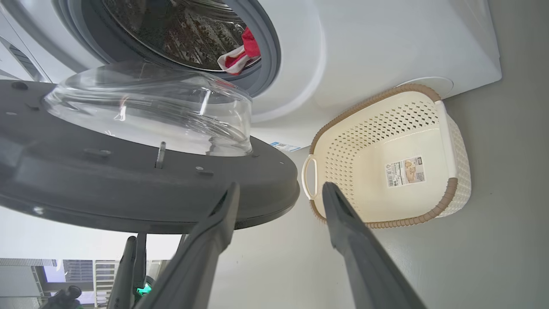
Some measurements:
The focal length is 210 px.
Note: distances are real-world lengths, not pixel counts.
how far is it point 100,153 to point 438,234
52.2 centimetres
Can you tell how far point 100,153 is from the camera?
15.9 centimetres
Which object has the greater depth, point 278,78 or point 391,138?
point 391,138
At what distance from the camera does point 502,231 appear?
31.4 centimetres
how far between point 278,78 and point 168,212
33.5 centimetres
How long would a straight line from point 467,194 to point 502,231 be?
7.9 centimetres
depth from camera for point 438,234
38.9 centimetres
